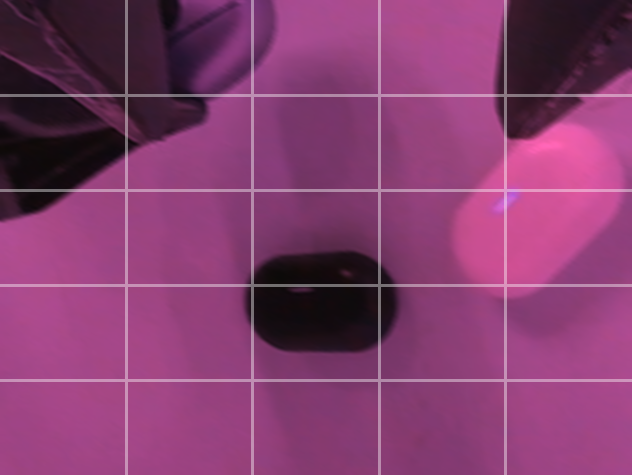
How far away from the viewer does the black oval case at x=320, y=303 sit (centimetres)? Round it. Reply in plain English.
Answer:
The black oval case at x=320, y=303 appears at a camera distance of 33 cm.
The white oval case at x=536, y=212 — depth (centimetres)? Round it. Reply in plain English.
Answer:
The depth of the white oval case at x=536, y=212 is 28 cm.
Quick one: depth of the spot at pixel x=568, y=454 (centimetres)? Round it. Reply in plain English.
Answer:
Relative to the camera, the spot at pixel x=568, y=454 sits at a depth of 31 cm.
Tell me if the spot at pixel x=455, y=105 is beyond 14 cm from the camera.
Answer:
yes
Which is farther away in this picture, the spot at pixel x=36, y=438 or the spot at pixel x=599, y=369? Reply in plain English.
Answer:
Depth comparison of the spot at pixel x=36, y=438 and the spot at pixel x=599, y=369: the farther is the spot at pixel x=36, y=438.
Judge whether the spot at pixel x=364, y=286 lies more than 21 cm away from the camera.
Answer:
yes
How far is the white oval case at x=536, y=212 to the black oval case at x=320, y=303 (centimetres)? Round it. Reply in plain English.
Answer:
From the white oval case at x=536, y=212 to the black oval case at x=320, y=303 it is 9 cm.
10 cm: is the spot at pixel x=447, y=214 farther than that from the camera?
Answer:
yes
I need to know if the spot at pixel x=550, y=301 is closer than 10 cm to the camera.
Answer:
no
